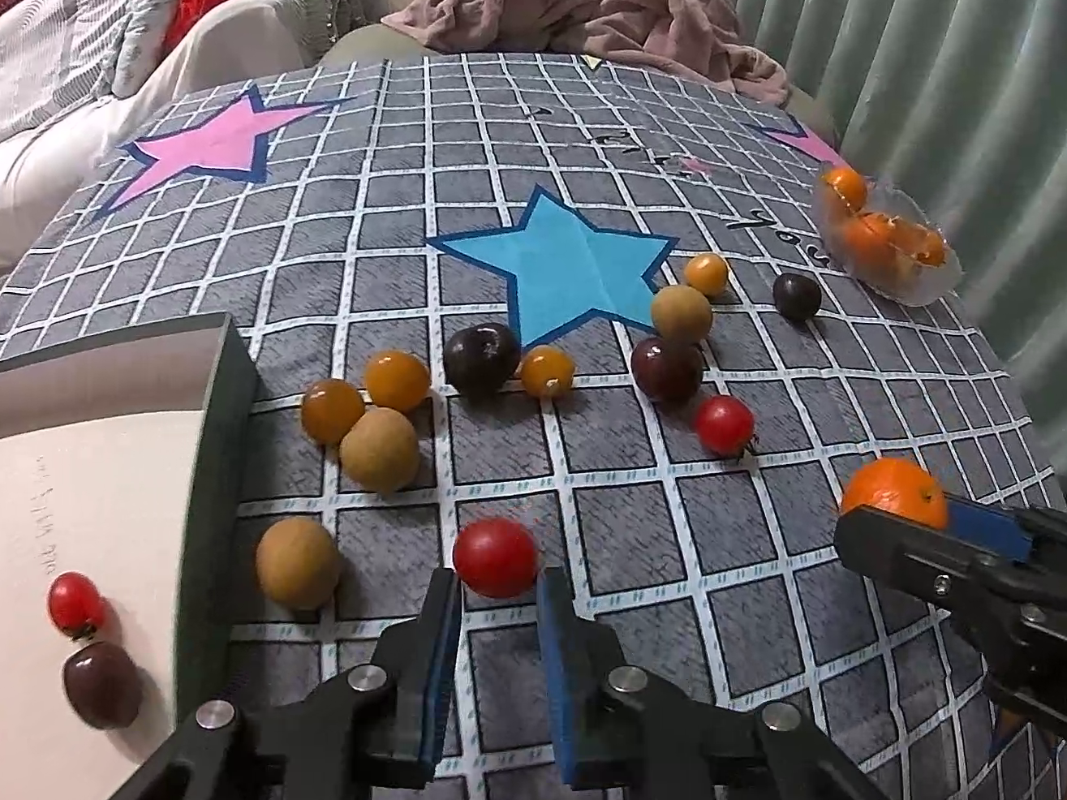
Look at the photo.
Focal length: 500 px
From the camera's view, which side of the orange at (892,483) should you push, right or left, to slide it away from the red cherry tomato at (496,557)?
left
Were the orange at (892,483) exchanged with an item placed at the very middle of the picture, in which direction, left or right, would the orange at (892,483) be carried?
left
